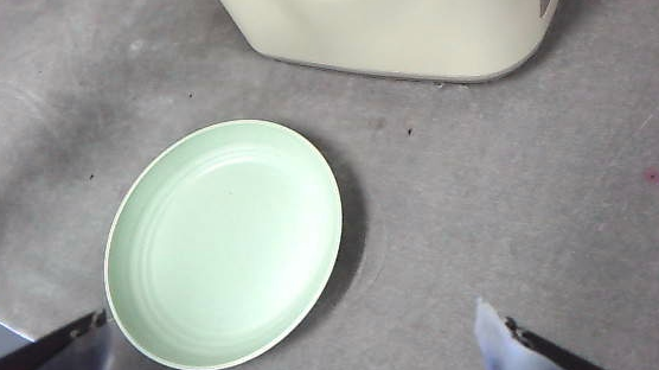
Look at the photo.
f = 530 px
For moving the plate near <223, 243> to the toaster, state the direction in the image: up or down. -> up
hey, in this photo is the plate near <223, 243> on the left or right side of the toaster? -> left
